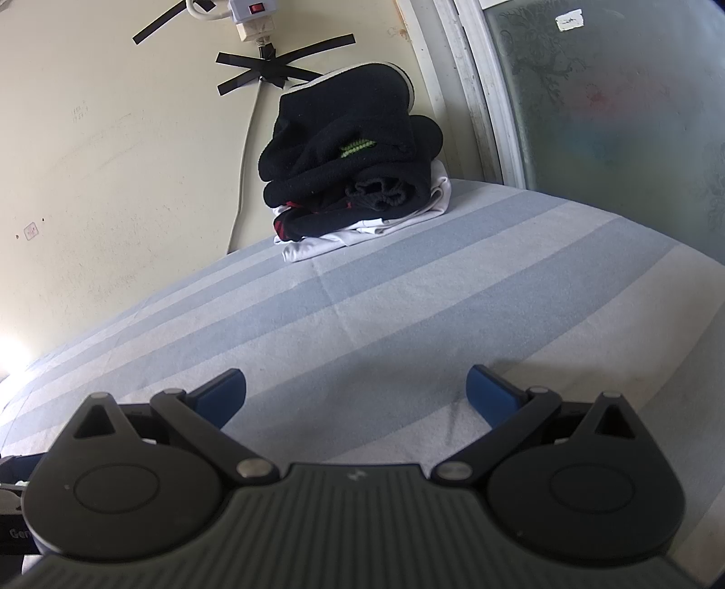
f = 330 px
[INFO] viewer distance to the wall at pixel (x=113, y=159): 16 in
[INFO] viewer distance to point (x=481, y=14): 12 in
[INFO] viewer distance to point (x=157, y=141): 16 in
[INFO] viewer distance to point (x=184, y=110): 16 in
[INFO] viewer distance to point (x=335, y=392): 7 in
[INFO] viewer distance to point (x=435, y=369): 6 in
